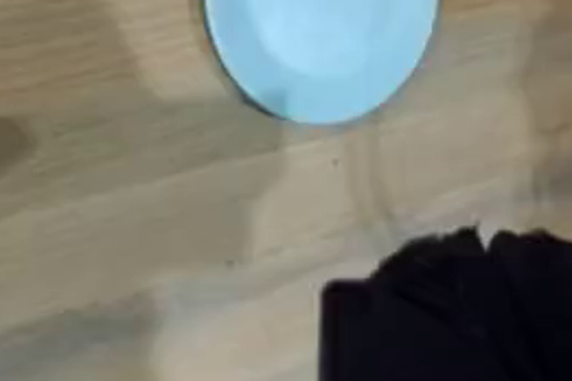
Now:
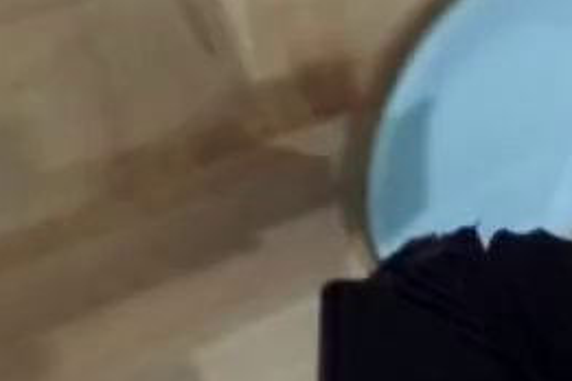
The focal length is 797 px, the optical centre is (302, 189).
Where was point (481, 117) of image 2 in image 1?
out of view
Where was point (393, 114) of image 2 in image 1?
out of view
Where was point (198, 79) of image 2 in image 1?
out of view
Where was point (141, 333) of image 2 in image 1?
[38, 81]
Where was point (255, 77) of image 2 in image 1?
out of view
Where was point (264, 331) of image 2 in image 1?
[136, 108]
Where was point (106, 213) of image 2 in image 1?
out of view
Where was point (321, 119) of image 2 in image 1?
out of view
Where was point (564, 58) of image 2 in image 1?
out of view
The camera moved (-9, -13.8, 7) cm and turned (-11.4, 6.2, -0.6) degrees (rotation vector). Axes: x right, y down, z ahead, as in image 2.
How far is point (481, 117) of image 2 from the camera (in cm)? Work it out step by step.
Match in image 1: out of view, so can't triangulate
Estimated depth ~ 24.3 cm
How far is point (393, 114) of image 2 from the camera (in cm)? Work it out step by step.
Match in image 1: out of view, so can't triangulate
Estimated depth ~ 21.9 cm
